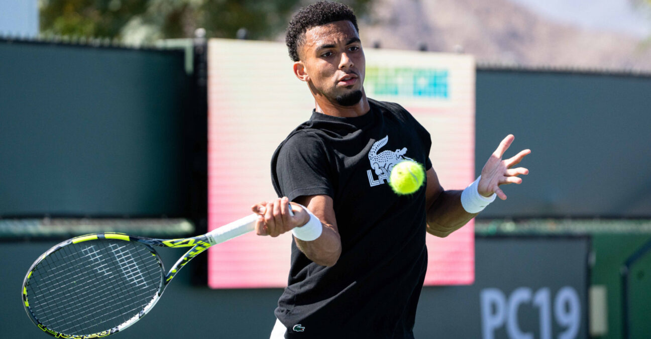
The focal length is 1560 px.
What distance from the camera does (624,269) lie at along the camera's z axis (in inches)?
534

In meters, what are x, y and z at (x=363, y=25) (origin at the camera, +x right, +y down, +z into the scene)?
(1.17, -4.45, 48.28)

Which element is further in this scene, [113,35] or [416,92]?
[113,35]

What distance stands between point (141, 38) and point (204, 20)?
1.72 meters

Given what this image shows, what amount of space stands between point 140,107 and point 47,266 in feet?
8.40

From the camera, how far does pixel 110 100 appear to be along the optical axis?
11711 mm

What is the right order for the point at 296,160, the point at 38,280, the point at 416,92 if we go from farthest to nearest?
the point at 416,92 > the point at 38,280 > the point at 296,160

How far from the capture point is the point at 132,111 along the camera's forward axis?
1184 cm

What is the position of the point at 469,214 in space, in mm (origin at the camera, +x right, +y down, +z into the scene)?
(629, 198, 6812)

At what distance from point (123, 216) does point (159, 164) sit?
1.65 feet

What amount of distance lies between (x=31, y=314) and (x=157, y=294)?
0.55m

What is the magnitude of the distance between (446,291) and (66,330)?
4.94 metres

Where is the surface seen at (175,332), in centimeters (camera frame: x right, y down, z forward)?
(-112, 122, 1166)

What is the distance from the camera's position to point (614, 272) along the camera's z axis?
1401 centimetres

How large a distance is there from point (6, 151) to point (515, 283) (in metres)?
4.62

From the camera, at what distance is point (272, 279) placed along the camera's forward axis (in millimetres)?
11898

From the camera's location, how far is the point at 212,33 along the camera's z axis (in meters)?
38.5

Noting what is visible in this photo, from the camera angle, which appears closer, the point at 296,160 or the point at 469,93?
the point at 296,160

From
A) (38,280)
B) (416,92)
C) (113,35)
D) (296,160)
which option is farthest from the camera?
(113,35)

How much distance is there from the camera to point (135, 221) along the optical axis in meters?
11.9

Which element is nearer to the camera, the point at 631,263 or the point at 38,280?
the point at 38,280

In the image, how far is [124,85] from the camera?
11.8m

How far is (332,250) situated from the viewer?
18.9 ft
